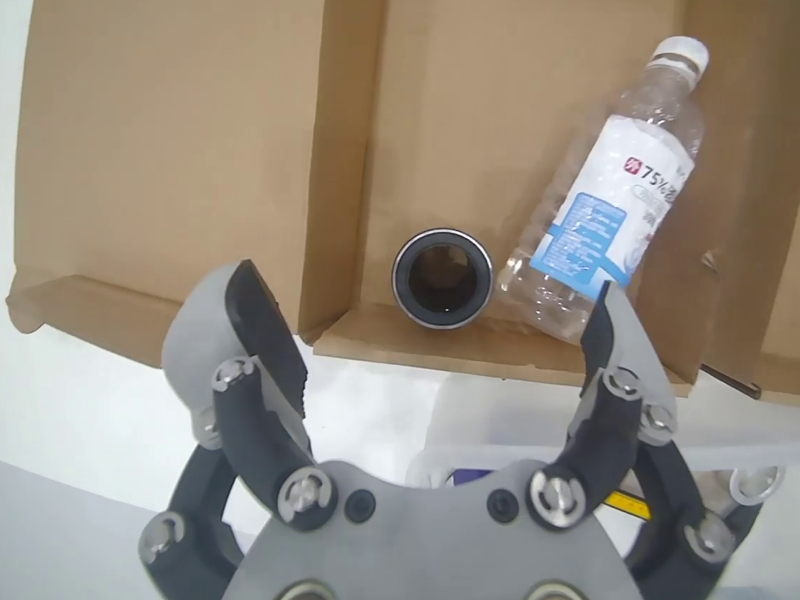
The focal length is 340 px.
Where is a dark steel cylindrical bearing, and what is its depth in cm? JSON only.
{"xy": [442, 270], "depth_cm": 23.2}
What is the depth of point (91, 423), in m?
0.26
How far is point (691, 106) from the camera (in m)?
0.17
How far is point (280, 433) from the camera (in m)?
0.07
